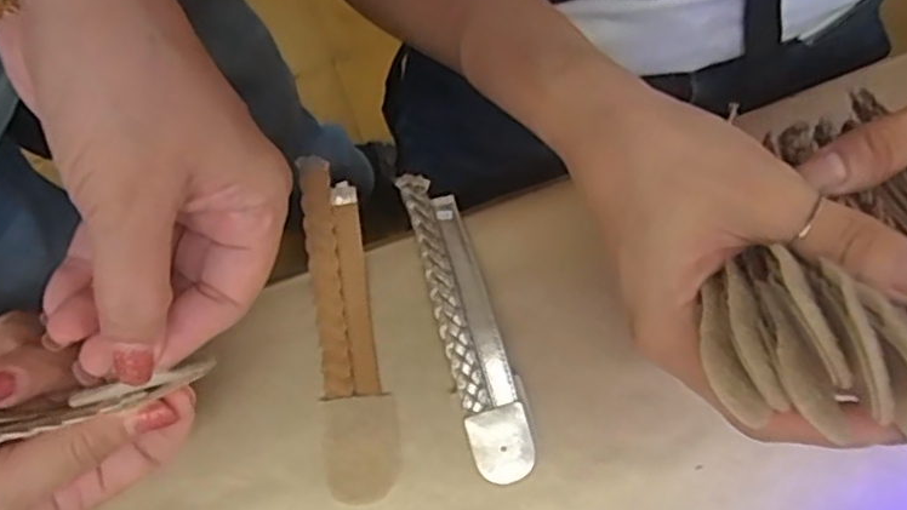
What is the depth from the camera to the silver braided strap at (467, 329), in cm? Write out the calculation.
Opposite edges: (422, 177), (509, 485)
True size across the view ≈ 14.6 cm
Size in the image = √((509 - 422)² + (485 - 177)²) = 320 px
Focal length ≈ 750 px
Distance from the camera = focal length × true size / size in the image = 750 × 14.6 / 320 = 34.2 cm
